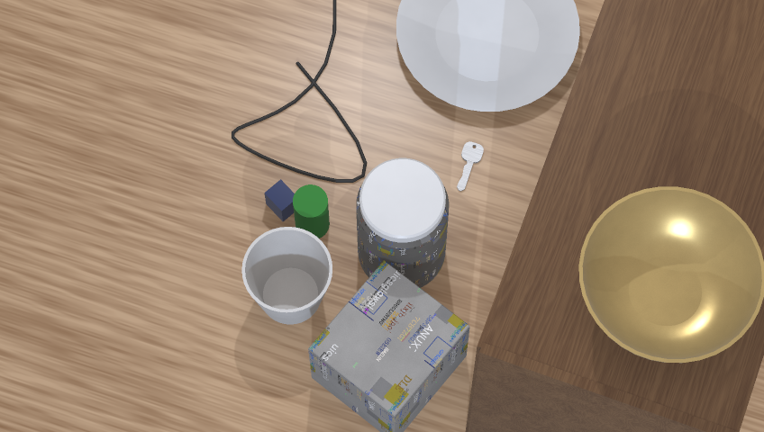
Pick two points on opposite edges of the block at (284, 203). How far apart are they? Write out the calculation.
Physical size: about 3.3 cm
Endpoints: (270, 188), (293, 213)
Size in the image = sqrt((293 - 270)^2 + (213 - 188)^2) = 34 px
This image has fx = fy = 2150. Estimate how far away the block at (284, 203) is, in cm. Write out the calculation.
Depth = focal length * physical size / size in the image = 2150 * 3.3 / 34 = 208.7 cm
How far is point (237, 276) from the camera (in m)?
2.08
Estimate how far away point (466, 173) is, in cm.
211.5
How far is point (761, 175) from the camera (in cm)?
181.5
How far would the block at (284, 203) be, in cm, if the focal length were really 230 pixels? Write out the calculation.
Depth = focal length * physical size / size in the image = 230 * 3.3 / 34 = 22.3 cm
